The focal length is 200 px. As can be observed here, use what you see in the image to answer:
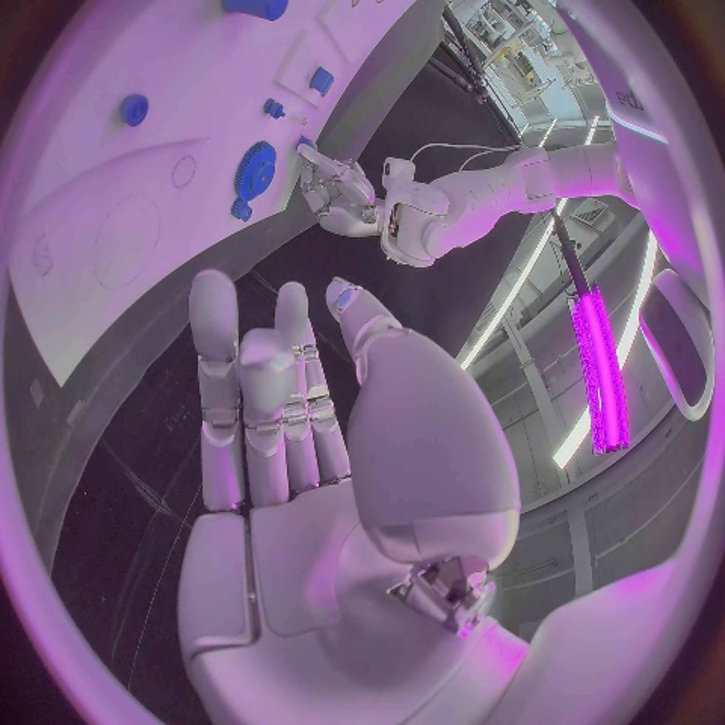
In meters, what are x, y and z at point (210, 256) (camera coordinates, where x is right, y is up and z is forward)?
(-0.193, 0.114, 0.218)

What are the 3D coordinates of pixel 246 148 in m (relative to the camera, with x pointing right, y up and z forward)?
(-0.113, 0.180, 0.151)

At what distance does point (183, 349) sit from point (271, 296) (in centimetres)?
40.3

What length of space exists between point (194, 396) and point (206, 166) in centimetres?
74.9

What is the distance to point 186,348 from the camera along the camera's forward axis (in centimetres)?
64.7

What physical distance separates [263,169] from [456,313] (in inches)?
53.01

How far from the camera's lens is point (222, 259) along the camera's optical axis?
0.838 feet

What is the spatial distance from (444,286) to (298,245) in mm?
888

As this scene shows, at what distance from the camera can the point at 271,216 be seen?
324mm

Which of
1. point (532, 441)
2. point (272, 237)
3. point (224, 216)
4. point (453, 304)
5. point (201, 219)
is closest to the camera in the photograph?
point (201, 219)

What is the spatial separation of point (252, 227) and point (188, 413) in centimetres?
63.4

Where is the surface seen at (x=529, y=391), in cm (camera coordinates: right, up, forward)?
(228.1, -31.3, 207.9)

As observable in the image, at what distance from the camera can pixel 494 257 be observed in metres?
1.114

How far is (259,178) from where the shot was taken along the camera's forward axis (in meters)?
0.180

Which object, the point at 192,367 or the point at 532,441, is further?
the point at 532,441

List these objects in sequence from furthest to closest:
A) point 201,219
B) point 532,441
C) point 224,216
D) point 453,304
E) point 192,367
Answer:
point 532,441 > point 453,304 > point 192,367 > point 224,216 > point 201,219

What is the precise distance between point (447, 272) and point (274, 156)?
119.3cm

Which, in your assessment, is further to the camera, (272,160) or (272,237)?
(272,237)

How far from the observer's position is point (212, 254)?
22.1 cm

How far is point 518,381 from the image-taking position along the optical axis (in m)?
2.209

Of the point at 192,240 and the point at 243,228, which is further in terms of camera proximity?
the point at 243,228

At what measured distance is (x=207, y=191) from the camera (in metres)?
0.141

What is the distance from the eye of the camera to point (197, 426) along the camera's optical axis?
0.611 m
